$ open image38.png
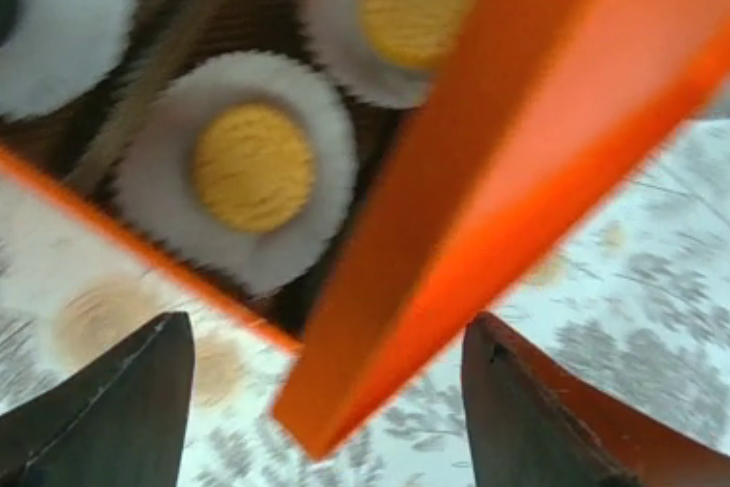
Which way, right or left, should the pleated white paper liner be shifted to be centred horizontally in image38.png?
right
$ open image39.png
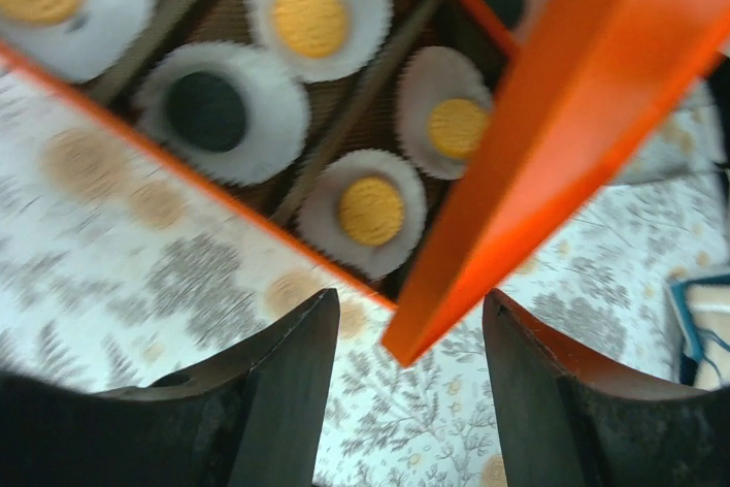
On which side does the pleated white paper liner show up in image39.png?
left
